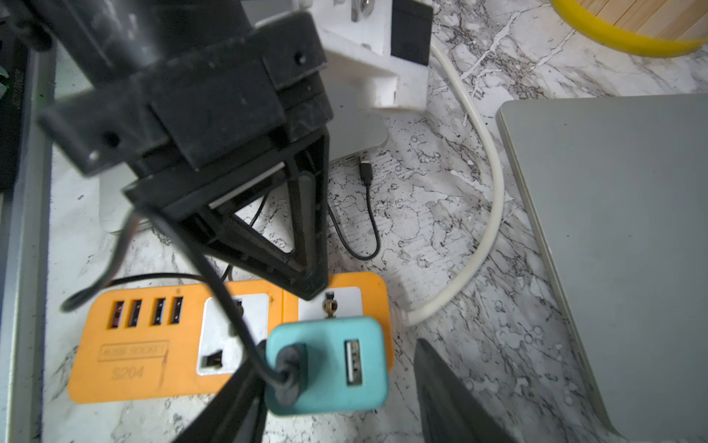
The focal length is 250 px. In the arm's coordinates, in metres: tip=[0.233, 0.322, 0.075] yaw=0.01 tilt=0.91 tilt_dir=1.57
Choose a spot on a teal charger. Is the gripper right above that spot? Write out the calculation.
Teal charger: at (347, 373)
Spot straight below the gripper: (347, 357)
Offset right in the picture ≈ 0.000 m
Offset up in the picture ≈ -0.003 m
Picture right, in the arm's axes = (cos(yaw), sin(yaw)) = (cos(0.01), sin(0.01)) = (1.000, 0.010)
Picture up, in the arm's axes = (-sin(yaw), cos(yaw)) = (-0.010, 1.000)
Move = offset right · picture right + offset up · picture up = 0.000 · (1.000, 0.010) + (-0.003) · (-0.010, 1.000) = (0.000, -0.003) m
Goal = tip + move = (0.233, 0.322) + (0.000, -0.003) = (0.233, 0.319) m
Length of the move = √(0.000² + (-0.003)²) = 0.003 m
Lined up (within 0.02 m)? 0.003 < 0.02, so yes
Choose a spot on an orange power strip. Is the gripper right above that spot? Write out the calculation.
Orange power strip: at (158, 346)
Spot straight below the gripper: (347, 357)
Offset right in the picture ≈ -0.094 m
Offset up in the picture ≈ 0.003 m
Picture right, in the arm's axes = (cos(yaw), sin(yaw)) = (cos(0.01), sin(0.01)) = (1.000, 0.010)
Picture up, in the arm's axes = (-sin(yaw), cos(yaw)) = (-0.010, 1.000)
Move = offset right · picture right + offset up · picture up = -0.094 · (1.000, 0.010) + 0.003 · (-0.010, 1.000) = (-0.094, 0.002) m
Goal = tip + move = (0.233, 0.322) + (-0.094, 0.002) = (0.139, 0.324) m
Length of the move = √((-0.094)² + 0.002²) = 0.094 m
Lined up (within 0.02 m)? 0.094 ≥ 0.02, so no
